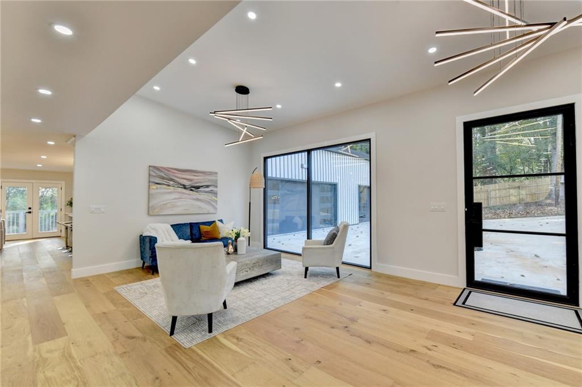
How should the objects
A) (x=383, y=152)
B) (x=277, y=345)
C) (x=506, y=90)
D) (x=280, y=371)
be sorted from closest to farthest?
(x=280, y=371) → (x=277, y=345) → (x=506, y=90) → (x=383, y=152)

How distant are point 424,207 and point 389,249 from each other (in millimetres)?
983

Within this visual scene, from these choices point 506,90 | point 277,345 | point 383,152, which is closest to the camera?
point 277,345

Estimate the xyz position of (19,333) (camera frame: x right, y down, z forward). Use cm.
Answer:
(-275, 142, 255)

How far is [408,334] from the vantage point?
252 centimetres

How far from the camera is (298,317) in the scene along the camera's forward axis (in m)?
2.89

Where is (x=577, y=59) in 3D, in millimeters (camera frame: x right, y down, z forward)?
(3546, -1662, 3121)

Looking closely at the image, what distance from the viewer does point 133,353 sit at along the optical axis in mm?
2215

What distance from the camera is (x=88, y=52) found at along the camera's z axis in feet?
6.63

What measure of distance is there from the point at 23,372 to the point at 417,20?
4773mm

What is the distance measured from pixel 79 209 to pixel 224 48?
3784 mm

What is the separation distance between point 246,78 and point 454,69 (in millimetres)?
3064

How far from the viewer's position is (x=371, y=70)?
12.1 feet

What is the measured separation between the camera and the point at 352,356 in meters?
2.17

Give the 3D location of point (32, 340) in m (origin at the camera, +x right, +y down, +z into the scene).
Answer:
(-2.50, 1.42, 2.44)

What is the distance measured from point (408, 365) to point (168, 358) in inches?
79.1

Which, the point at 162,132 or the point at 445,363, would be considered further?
the point at 162,132

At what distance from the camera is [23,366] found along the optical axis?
2.05m

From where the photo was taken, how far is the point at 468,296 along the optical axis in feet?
11.5

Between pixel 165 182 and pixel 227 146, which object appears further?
pixel 227 146

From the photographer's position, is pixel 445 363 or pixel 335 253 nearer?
pixel 445 363

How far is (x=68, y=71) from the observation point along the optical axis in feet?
7.63

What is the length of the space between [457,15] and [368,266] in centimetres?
403
